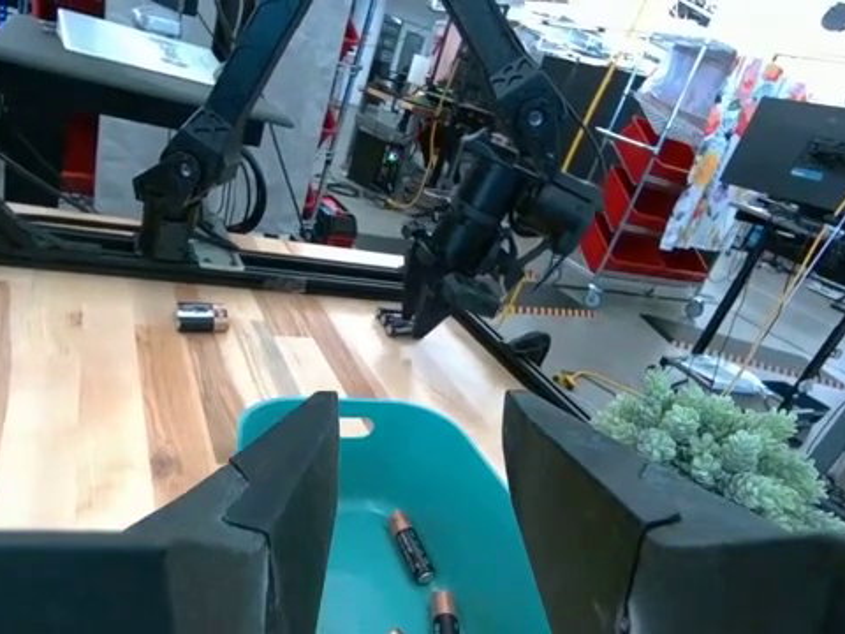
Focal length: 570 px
The along-axis distance from the fingertips to the Duracell battery seen at (416,560) works out to 17.8cm.
Viewed through the wrist-mounted camera, the Duracell battery seen at (416,560) is displaced vertically from the gripper's boresight by 20.4cm down.
